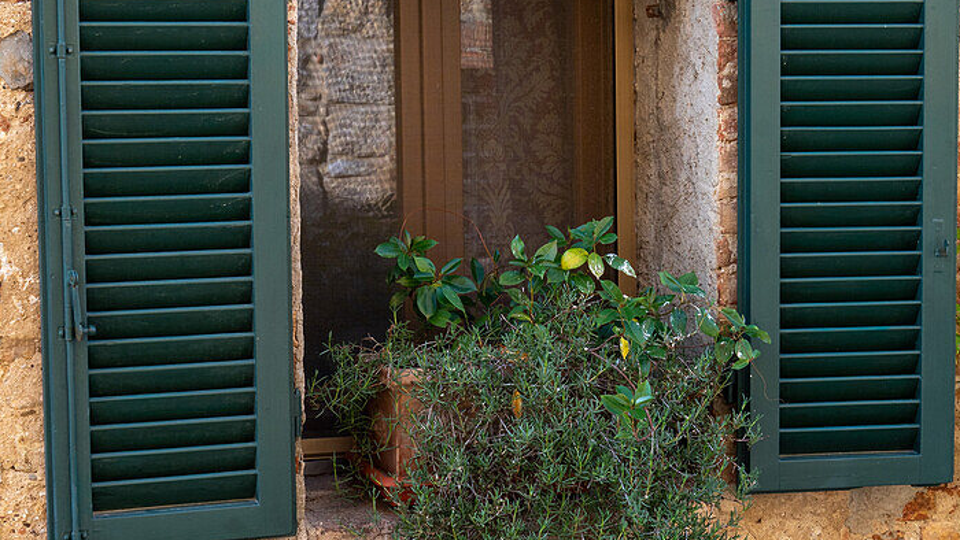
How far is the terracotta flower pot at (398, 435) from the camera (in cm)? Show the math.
Opposite edges: (396, 370), (399, 482)
Real size: about 24.8 cm
Apparent size = sqrt((399 - 396)^2 + (482 - 370)^2) = 112 px
Focal length: about 1160 px
Distance from the camera = focal length * real size / apparent size = 1160 * 24.8 / 112 = 256.9 cm
